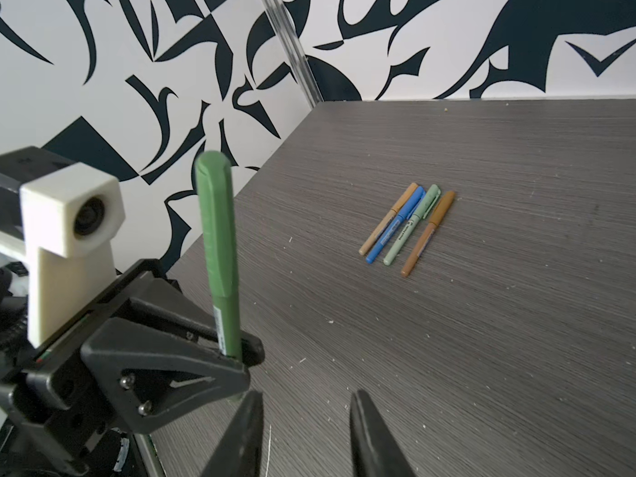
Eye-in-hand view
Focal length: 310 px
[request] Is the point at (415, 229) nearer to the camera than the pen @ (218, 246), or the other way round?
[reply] the pen @ (218, 246)
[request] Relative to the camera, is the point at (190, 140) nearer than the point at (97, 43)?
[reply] nope
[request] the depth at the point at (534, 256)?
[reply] 34.9 cm
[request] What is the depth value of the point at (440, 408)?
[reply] 30.2 cm
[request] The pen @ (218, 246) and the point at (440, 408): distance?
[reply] 28.5 cm
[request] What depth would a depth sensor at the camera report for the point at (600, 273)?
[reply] 31.3 cm
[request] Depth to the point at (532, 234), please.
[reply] 36.4 cm
